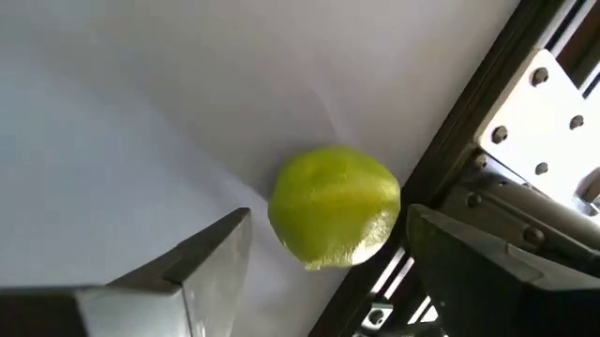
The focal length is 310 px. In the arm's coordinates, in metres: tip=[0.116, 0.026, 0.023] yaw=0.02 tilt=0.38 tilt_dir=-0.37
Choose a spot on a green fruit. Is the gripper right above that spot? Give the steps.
Green fruit: at (334, 203)
Spot straight below the gripper: (325, 219)
Gap right in the image ≈ 0.004 m
Gap up in the image ≈ 0.005 m
Image right, in the arm's axes = (cos(yaw), sin(yaw)) = (cos(0.02), sin(0.02)) = (1.000, 0.020)
Image up, in the arm's axes = (-sin(yaw), cos(yaw)) = (-0.020, 1.000)
Move = gap right × image right + gap up × image up = 0.004 × (1.000, 0.020) + 0.005 × (-0.020, 1.000) = (0.004, 0.005) m
New position = tip + move = (0.116, 0.026) + (0.004, 0.005) = (0.120, 0.031) m
Distance to move = √(0.004² + 0.005²) = 0.006 m
Lined up (within 0.02 m)? 0.006 < 0.02, so yes
